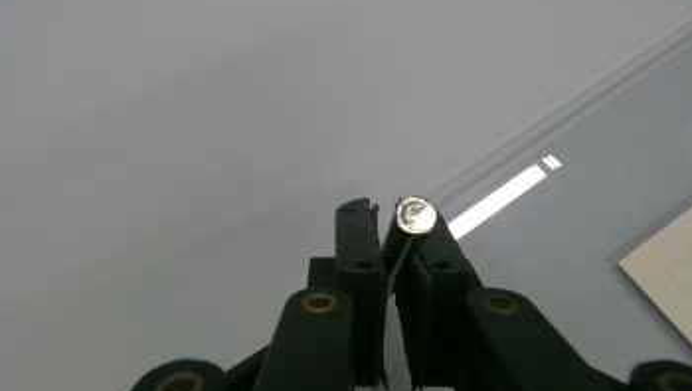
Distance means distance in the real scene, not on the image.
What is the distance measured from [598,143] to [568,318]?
0.065 metres

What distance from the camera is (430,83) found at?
16.2 centimetres

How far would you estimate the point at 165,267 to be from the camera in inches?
5.05

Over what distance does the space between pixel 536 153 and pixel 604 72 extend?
0.049 m

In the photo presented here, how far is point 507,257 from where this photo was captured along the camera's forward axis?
13.4 cm

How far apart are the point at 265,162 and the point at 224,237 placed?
0.096 ft

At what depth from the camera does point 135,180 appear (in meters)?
0.141

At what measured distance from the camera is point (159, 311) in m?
0.123

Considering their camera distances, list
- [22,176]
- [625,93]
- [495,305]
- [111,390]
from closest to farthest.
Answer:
[495,305] < [111,390] < [22,176] < [625,93]

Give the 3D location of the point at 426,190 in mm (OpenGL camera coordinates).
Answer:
(26, 2, -143)

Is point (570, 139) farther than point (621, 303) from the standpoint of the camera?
Yes

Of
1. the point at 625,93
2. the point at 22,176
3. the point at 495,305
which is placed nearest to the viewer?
the point at 495,305

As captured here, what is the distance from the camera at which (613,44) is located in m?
0.173

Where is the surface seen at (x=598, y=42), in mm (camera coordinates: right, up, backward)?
(100, 61, -173)

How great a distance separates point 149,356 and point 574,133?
15.7 cm

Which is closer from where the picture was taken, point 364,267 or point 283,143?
point 364,267

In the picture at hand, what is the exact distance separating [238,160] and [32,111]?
0.077 metres

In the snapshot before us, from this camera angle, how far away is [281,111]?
0.154 metres

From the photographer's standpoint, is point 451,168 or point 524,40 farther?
point 524,40

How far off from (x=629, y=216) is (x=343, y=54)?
0.378 ft

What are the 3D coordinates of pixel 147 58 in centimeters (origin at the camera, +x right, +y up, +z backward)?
(-7.5, 5.2, -16.3)

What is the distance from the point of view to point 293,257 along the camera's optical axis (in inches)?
5.17

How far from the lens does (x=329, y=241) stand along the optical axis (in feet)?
0.440
